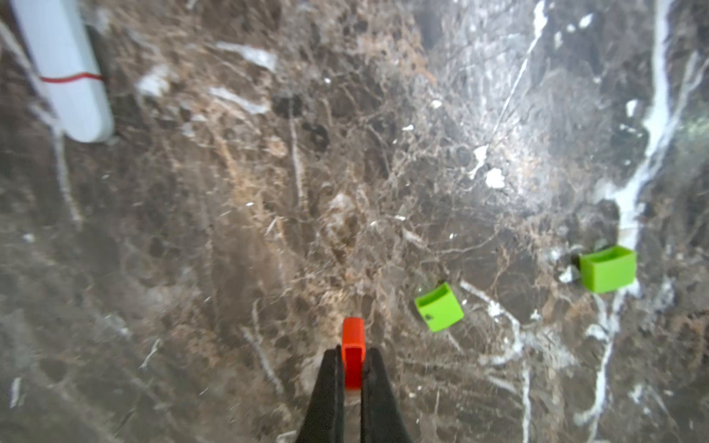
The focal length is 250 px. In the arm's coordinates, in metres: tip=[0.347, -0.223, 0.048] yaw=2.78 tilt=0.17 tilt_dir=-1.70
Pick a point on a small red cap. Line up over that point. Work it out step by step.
Small red cap: pixel (353, 325)
Going straight down, the gripper lands at: (354, 303)
Offset right in the picture ≈ 0.000 m
Offset up in the picture ≈ 0.014 m (as if seen from straight overhead; perspective puts the point's pixel below the landing spot)
Picture right, in the arm's axes = (cos(yaw), sin(yaw)) = (cos(2.78), sin(2.78)) = (-0.935, 0.354)
Picture up, in the arm's axes = (-sin(yaw), cos(yaw)) = (-0.354, -0.935)
Move = offset right × picture right + offset up × picture up = 0.000 × (-0.935, 0.354) + 0.014 × (-0.354, -0.935) = (-0.005, -0.013) m
Target = tip + move = (0.347, -0.223) + (-0.005, -0.013) = (0.342, -0.236) m
Length of the move = √((-0.005)² + (-0.013)²) = 0.014 m
Lined up before moving (within 0.02 m)? 0.014 < 0.02, so yes
